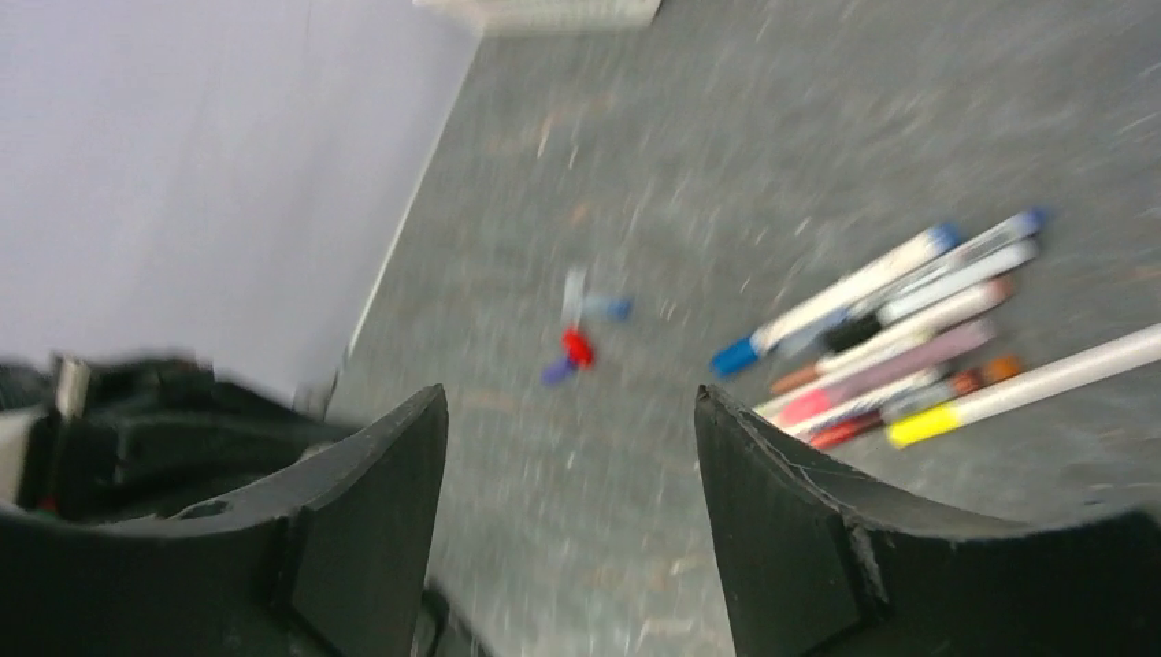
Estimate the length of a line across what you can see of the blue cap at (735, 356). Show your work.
Actual span ≈ 2.8 cm
Edge pixels: (712, 369), (753, 348)
Span in pixels = sqrt((753 - 712)^2 + (369 - 348)^2) = 46 px
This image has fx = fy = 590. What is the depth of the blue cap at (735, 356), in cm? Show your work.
Distance = focal length * actual span / span in pixels = 590 * 2.8 / 46 = 35.9 cm
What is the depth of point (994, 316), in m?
0.284
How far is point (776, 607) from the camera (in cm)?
9.0
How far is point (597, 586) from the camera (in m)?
0.397
